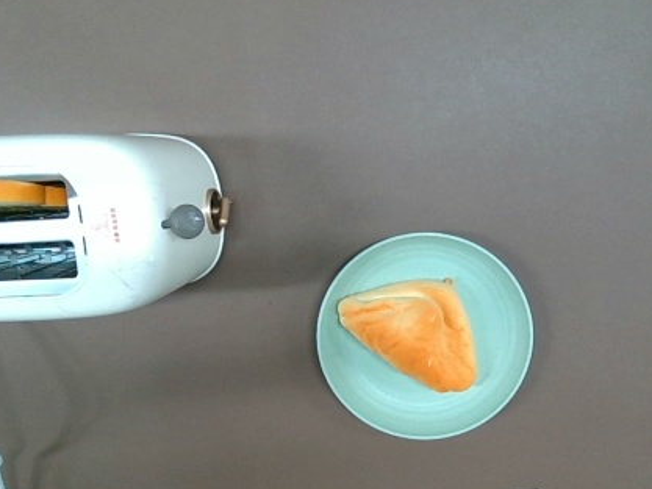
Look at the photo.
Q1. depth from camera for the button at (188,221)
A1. 43.0 centimeters.

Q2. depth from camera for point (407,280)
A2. 55.9 centimeters.

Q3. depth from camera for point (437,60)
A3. 53.3 centimeters.

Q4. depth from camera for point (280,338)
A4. 58.7 centimeters.

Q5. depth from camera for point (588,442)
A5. 56.2 centimeters.

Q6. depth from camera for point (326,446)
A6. 59.7 centimeters.

